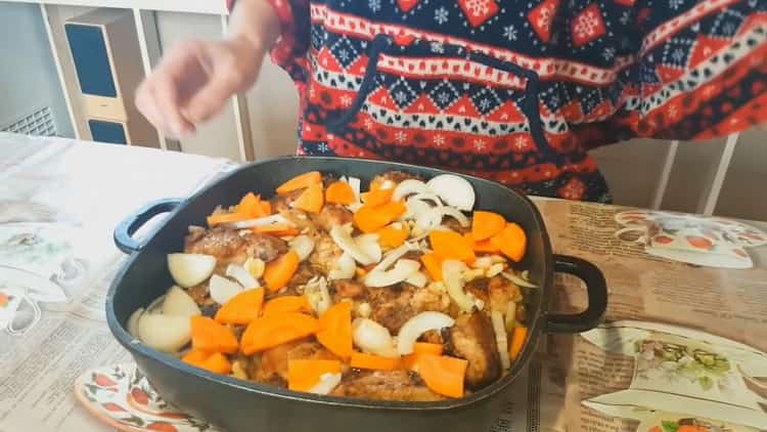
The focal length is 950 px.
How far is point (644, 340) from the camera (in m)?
0.696
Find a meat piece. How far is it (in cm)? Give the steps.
Position in the image: (386, 386)
Opposite edges: (340, 384), (443, 397)
Apparent size = sqrt((443 - 340)^2 + (397 - 384)^2) = 104 px
True size: about 6.5 cm
Distance from the camera = focal length * true size / apparent size = 950 * 6.5 / 104 = 59.4 cm
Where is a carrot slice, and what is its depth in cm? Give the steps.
Position in the image: (277, 331)
Opposite edges: (241, 341), (316, 319)
Apparent size = sqrt((316 - 241)^2 + (341 - 319)^2) = 78 px
True size: about 5.1 cm
Distance from the camera = focal length * true size / apparent size = 950 * 5.1 / 78 = 62.1 cm
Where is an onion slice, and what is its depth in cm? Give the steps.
Position in the image: (420, 329)
Opposite edges: (397, 344), (446, 314)
Apparent size = sqrt((446 - 397)^2 + (344 - 314)^2) = 57 px
True size: about 3.8 cm
Distance from the camera = focal length * true size / apparent size = 950 * 3.8 / 57 = 63.3 cm
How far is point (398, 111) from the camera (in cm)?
83.7
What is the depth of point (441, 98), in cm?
82.3
